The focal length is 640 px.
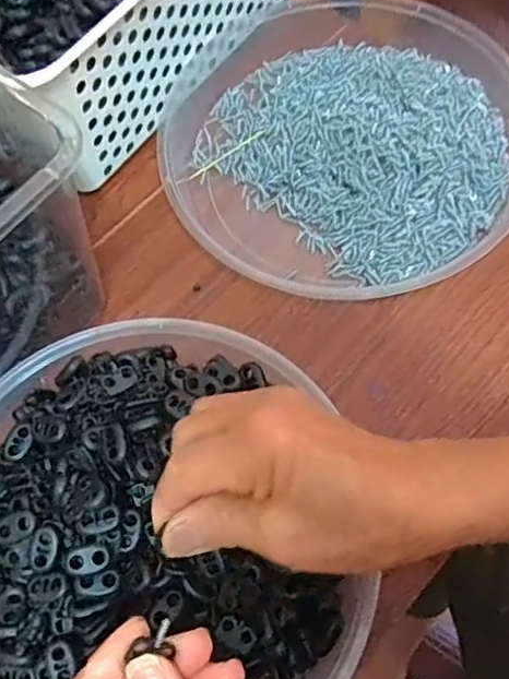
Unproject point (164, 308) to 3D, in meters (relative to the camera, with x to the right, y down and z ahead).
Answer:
(-0.057, -0.020, 0.406)

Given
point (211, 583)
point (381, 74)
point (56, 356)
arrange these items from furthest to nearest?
point (381, 74), point (56, 356), point (211, 583)

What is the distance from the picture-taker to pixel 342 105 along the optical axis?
42.2 centimetres

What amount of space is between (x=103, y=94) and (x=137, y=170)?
68 millimetres

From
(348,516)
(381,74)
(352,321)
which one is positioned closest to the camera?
(348,516)

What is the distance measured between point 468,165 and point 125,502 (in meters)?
0.293

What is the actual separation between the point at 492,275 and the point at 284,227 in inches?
5.33

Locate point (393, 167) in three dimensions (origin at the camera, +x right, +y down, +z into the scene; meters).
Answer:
(0.087, -0.108, 0.403)

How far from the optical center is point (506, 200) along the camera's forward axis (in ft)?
1.327

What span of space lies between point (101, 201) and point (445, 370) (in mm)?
257

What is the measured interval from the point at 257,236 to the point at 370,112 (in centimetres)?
10.7

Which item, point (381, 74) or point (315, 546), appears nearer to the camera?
point (315, 546)

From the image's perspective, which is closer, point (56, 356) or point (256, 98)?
point (56, 356)

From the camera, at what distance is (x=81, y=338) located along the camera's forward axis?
0.355 metres

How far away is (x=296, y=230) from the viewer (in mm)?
420

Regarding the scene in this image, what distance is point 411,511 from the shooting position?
0.752 ft

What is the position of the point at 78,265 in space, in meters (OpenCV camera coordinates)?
(-0.102, -0.042, 0.368)

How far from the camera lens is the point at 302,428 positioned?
0.232 metres

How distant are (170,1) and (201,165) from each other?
10.1 centimetres

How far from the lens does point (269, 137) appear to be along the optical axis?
1.434ft

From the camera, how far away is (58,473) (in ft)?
1.009

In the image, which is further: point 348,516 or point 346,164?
point 346,164

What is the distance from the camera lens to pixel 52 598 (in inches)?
11.62
